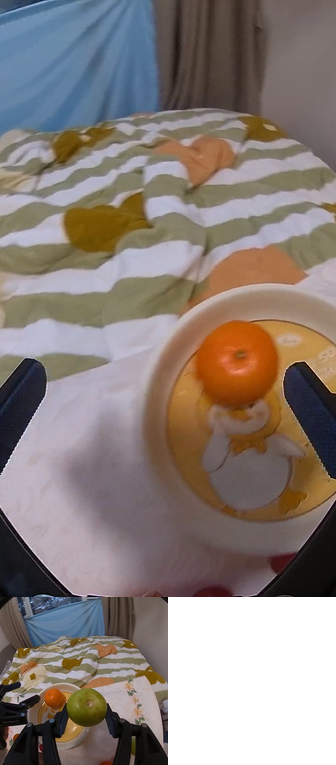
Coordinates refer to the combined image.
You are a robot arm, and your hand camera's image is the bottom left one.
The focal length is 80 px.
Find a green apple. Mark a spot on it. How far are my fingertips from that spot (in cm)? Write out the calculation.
Where the fingertips would meet: at (86, 707), depth ≈ 12.9 cm
Green apple: at (86, 707), depth ≈ 8.3 cm
Forward = object depth − fingertip depth = 8.3 − 12.9 = -4.6 cm
Right of the fingertips ≈ 0.0 cm
Down from the fingertips ≈ -1.3 cm
Total distance = √(forward² + right² + down²) = √((-4.6)² + 0.0² + (-1.3)²) = 4.8 cm
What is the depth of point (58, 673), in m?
0.599
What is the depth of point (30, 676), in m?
0.582
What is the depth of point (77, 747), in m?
0.160
